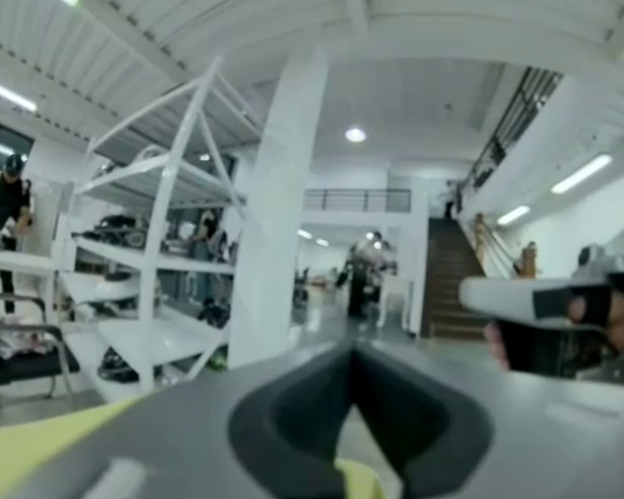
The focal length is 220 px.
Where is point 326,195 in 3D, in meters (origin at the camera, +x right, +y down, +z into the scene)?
(0.493, -1.917, 7.641)

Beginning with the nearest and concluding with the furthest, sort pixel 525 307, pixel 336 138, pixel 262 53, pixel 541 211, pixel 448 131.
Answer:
1. pixel 525 307
2. pixel 262 53
3. pixel 541 211
4. pixel 448 131
5. pixel 336 138

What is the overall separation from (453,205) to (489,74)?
3929 millimetres

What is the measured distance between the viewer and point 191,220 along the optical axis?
6043mm

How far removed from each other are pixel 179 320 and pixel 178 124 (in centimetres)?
128.6

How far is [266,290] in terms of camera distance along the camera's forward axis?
3.584ft

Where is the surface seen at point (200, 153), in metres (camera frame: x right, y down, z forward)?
(-0.933, -0.763, 1.643)

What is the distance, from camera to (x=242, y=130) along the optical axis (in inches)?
49.88

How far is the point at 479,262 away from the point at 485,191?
1.560 metres

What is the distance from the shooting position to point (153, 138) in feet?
4.793

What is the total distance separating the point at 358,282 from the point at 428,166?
5353mm

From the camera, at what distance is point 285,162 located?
3.709 feet

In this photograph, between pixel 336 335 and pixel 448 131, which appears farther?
pixel 448 131

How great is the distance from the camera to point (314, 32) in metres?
1.236

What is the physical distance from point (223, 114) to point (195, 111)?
344mm

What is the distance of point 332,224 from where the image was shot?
7.382m

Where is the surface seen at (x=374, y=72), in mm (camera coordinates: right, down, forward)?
(1438, -4504, 4400)

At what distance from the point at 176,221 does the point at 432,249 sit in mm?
6437

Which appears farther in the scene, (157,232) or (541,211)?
(541,211)

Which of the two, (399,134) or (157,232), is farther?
(399,134)

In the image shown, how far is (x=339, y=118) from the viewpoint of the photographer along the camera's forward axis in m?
6.407

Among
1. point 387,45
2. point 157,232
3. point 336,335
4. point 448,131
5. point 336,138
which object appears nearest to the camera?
point 157,232

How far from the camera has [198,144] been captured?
59.06 inches
